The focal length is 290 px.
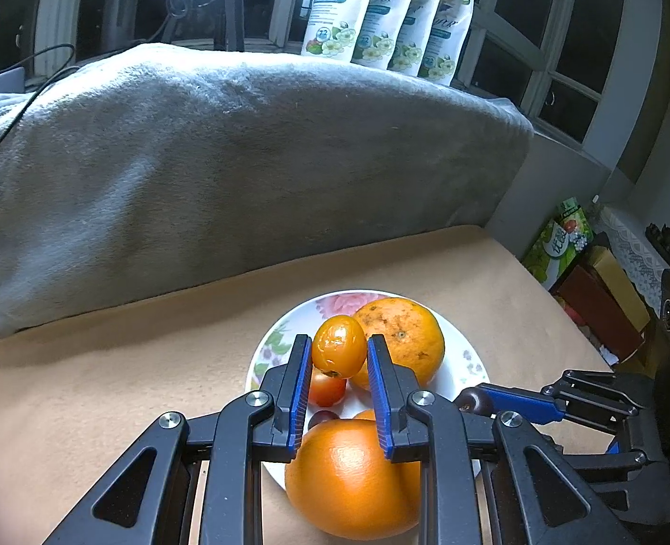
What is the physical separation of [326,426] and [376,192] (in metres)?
0.21

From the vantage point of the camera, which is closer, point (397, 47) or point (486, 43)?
point (397, 47)

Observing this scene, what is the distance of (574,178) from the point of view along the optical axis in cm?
50.6

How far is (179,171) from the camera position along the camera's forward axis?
153 mm

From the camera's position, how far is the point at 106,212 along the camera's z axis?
14.0cm

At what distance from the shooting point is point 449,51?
0.35 metres

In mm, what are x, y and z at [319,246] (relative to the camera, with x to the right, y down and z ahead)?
(-15, -25, 279)

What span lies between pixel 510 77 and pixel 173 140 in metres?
1.81

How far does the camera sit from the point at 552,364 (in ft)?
0.82

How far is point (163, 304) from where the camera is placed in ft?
0.69

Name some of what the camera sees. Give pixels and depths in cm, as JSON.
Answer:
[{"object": "white floral plate", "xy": [468, 371], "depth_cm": 21.0}, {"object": "grey blanket", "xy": [204, 166], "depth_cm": 16.1}, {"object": "cushion", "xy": [108, 379], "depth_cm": 16.6}, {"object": "red tomato", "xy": [327, 389], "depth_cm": 18.3}, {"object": "dark plum", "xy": [471, 401], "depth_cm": 13.6}, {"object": "small orange tomato", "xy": [338, 346], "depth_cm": 11.4}]

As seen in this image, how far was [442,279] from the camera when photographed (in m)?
0.31

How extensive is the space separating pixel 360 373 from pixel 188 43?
3.157 feet

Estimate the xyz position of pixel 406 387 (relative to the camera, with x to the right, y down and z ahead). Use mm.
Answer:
(23, 37, 87)

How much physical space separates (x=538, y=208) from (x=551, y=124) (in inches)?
58.87

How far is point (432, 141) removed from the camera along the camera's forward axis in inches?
9.89

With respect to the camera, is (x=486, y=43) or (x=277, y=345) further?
(x=486, y=43)

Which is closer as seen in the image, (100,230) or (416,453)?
(416,453)
